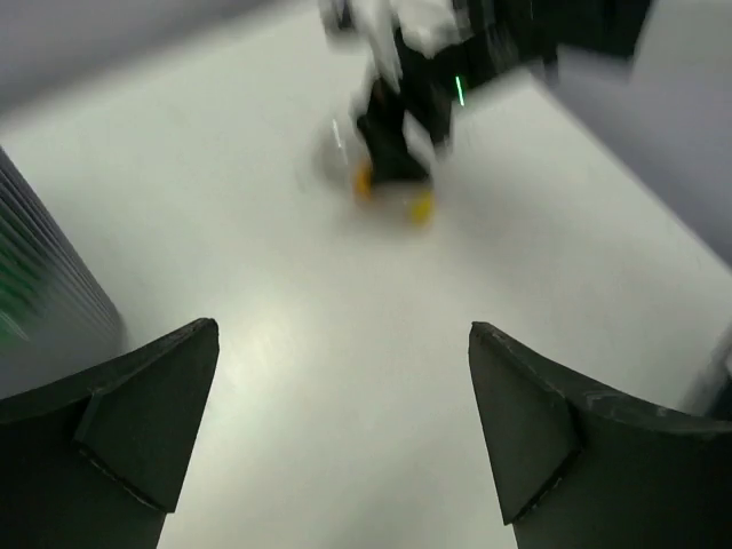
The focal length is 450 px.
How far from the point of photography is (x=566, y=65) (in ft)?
2.091

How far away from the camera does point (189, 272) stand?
44.0 centimetres

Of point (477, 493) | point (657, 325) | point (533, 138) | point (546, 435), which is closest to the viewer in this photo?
point (546, 435)

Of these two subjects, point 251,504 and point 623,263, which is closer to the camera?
point 251,504

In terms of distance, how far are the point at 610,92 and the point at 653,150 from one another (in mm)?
102

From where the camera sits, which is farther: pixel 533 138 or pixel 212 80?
pixel 533 138

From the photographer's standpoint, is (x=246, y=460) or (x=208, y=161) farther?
(x=208, y=161)

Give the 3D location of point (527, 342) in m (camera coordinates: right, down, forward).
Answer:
(0.187, 0.070, 0.492)

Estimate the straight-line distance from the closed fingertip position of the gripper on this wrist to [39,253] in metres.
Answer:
0.162

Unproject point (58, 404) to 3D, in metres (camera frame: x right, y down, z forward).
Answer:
(-0.052, 0.022, 0.077)

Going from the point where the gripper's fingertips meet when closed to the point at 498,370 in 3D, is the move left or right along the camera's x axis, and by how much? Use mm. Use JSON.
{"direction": "right", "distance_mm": 42}

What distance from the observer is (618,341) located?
518mm

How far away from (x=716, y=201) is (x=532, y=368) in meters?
0.689

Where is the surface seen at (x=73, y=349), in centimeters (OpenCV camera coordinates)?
(-19.1, 4.7, 29.9)

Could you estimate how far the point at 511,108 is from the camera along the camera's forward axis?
0.611 metres

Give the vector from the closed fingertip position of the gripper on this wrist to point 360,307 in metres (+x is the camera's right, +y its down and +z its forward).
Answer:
(0.009, 0.012, 0.316)

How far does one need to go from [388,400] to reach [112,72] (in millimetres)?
470

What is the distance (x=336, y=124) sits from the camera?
53.8 centimetres

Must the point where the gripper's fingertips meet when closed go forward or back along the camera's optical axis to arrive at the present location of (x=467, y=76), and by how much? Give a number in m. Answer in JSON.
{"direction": "forward", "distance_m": 0.204}

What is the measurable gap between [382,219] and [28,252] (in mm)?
357

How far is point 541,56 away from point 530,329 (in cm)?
29.3

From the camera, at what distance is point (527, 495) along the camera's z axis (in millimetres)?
96

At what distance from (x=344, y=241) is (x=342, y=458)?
21.8cm

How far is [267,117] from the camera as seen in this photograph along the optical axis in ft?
1.708

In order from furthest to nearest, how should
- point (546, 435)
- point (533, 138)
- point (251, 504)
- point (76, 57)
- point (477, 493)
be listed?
point (533, 138) → point (76, 57) → point (477, 493) → point (251, 504) → point (546, 435)

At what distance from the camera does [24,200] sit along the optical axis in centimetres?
19.7

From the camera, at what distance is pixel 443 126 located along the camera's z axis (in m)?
0.397
